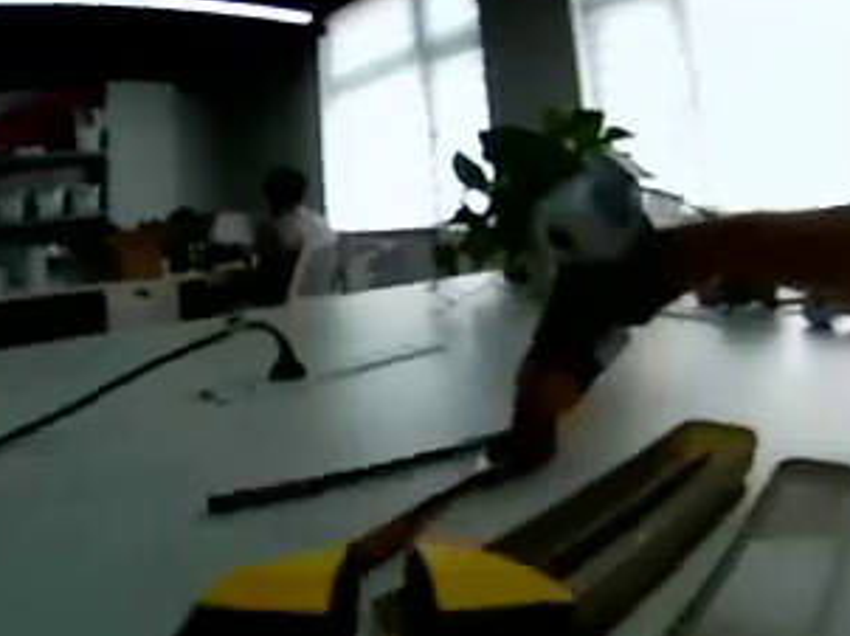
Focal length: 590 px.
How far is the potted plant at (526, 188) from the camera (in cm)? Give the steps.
True size ≈ 36.6 cm
Edges: (468, 261), (588, 111)
Size in pixels = √((588 - 468)² + (261 - 111)²) = 192 px
Distance from the camera = focal length · true size / size in pixels = 590 · 36.6 / 192 = 112.5 cm
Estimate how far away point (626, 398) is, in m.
0.442
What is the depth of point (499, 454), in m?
0.336
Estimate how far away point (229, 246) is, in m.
3.198
